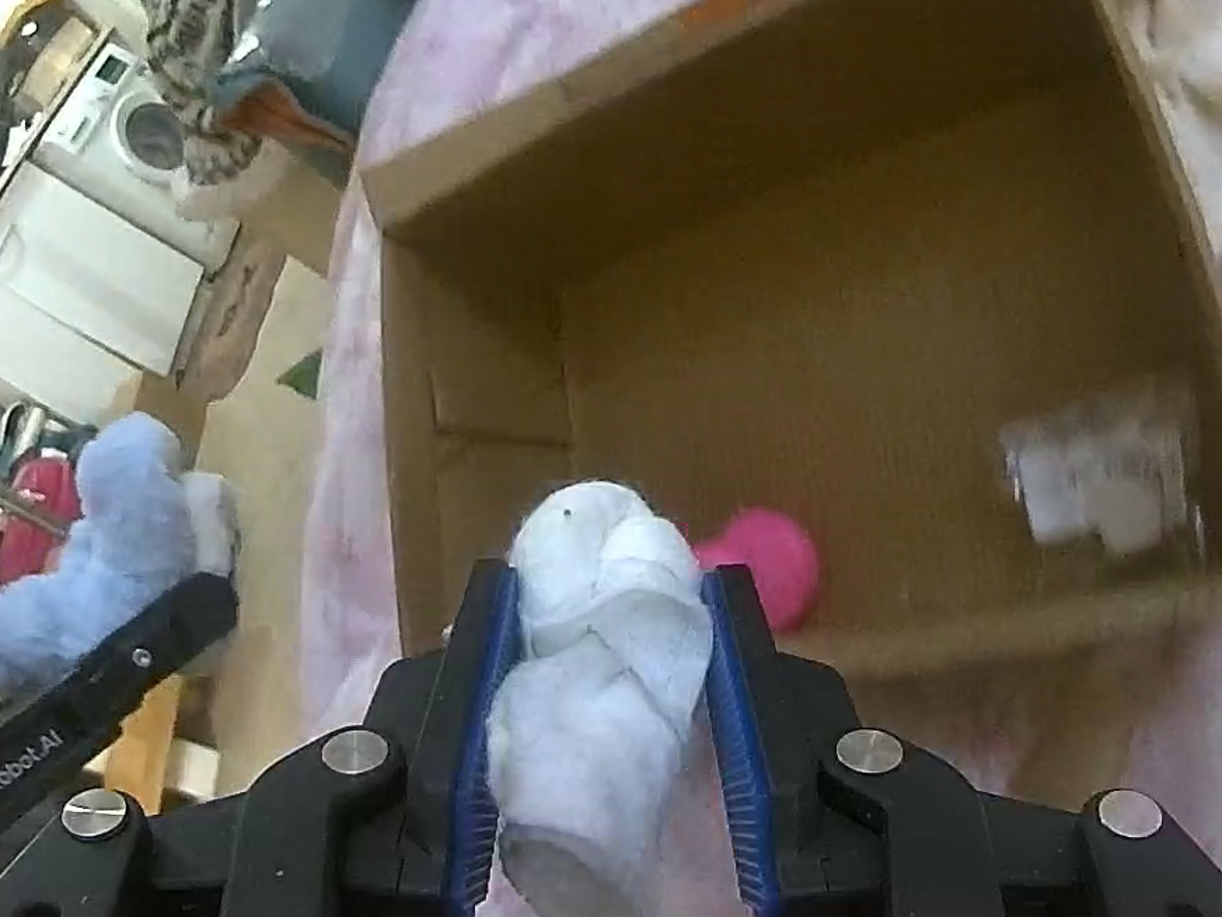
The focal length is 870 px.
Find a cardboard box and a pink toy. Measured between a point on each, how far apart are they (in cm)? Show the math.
Cardboard box: at (873, 208), depth ≈ 31.9 cm
Pink toy: at (772, 530), depth ≈ 30.7 cm
Offset across the image ≈ 12.8 cm
Depth offset = 31.9 - 30.7 = 1.2 cm
Total distance = √(offset across the image² + depth offset²) = √(12.8² + 1.2²) = 12.9 cm
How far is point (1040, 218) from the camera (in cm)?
27.5
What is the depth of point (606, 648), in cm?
10.3
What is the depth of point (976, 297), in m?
0.288
